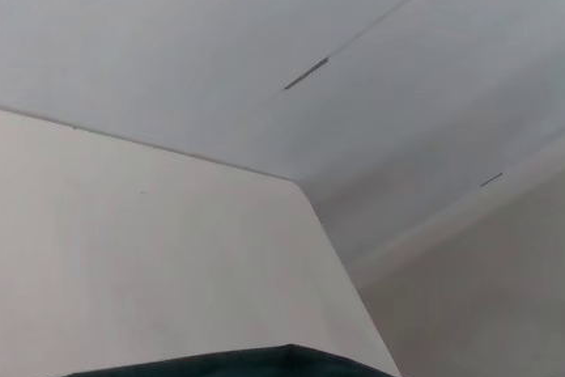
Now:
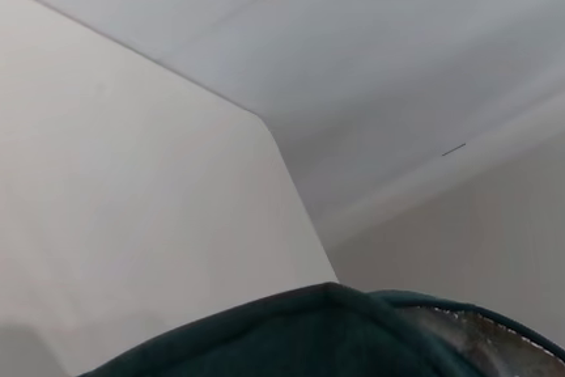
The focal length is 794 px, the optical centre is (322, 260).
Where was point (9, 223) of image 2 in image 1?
[71, 337]
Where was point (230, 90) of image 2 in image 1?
[263, 165]
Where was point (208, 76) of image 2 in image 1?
[241, 158]
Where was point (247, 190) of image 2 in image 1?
[283, 257]
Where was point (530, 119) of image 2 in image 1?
[562, 145]
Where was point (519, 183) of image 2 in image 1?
[560, 203]
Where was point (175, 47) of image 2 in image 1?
[208, 141]
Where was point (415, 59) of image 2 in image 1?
[434, 115]
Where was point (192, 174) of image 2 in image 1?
[230, 254]
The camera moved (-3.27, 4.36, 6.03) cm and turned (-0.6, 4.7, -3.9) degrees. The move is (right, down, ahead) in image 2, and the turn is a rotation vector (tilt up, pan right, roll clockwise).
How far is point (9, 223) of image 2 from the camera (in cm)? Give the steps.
Same point in image 1: (71, 337)
Lens distortion: small
Corrected for the turn = (71, 337) rotated by (0.6, -4.7, 3.9) degrees = (-7, 311)
Parallax in y = 311 - 223 = 88 px
Pixels from centre = 311 - 260 = 51 px
Depth = (focal length * move down - pixels from centre * move ahead) / parallax = (794 * 4.36 - 51 * 6.03) / 88 = (3461.84 - 307.53) / 88 = 3154.31 / 88 = 35.8 cm
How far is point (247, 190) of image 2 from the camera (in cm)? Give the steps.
Same point in image 1: (283, 257)
Lens distortion: small
Corrected for the turn = (283, 257) rotated by (0.6, -4.7, 3.9) degrees = (218, 244)
Parallax in y = 244 - 190 = 54 px
Pixels from centre = 244 - 260 = -16 px
Depth = (focal length * move down - pixels from centre * move ahead) / parallax = (794 * 4.36 - (-16) * 6.03) / 54 = (3461.84 - (-96.48)) / 54 = 3558.32 / 54 = 65.9 cm
